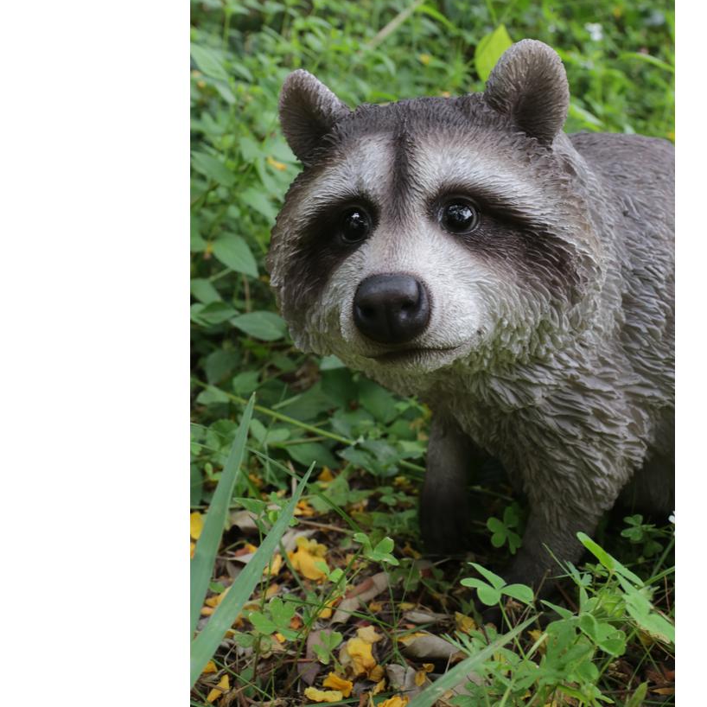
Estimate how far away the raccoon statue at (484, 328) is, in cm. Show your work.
Opposite edges: (535, 39), (535, 590)
True size ≈ 24.5 cm
Size in the image = 590 - 39 = 551 px
Focal length ≈ 1030 px
Distance from the camera = focal length × true size / size in the image = 1030 × 24.5 / 551 = 45.8 cm
